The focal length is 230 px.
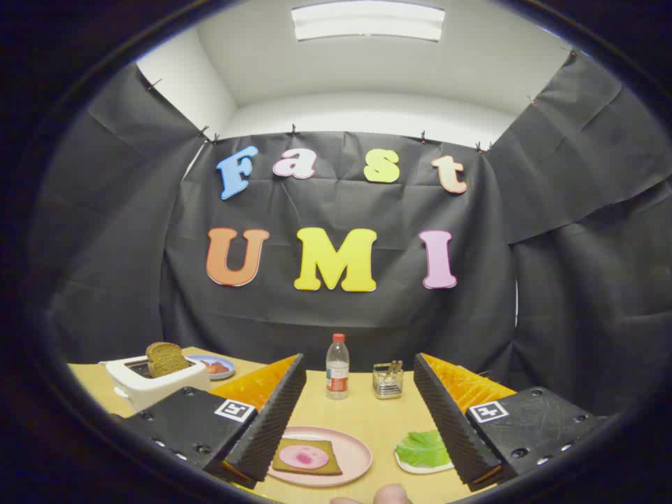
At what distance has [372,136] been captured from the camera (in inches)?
47.01

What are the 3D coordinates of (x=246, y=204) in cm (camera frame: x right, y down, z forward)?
(-46.7, -27.6, 107.8)

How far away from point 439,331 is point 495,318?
0.959 ft

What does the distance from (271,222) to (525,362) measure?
145.8cm

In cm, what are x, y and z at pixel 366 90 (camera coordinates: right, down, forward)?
(20.6, -179.8, 161.5)

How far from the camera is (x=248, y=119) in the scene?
1.61 meters

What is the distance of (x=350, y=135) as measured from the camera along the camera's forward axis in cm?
119.6

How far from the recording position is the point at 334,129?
124.4 cm

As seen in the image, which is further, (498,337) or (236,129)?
(236,129)

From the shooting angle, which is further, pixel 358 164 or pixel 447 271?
pixel 358 164

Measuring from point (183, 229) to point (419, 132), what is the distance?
61.57 inches

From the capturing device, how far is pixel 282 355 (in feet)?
2.87

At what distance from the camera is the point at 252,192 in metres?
1.09

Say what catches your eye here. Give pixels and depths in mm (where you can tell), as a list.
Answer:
- water bottle [337,367]
- small blue dish [219,365]: 625 mm
- wire holder [389,381]
- leafy greens [423,447]
- white toaster [154,385]
- pink plate [357,451]

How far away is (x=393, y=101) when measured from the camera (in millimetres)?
1540

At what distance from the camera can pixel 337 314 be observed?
935mm

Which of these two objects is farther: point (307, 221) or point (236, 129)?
point (236, 129)

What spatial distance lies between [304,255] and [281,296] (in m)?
0.23
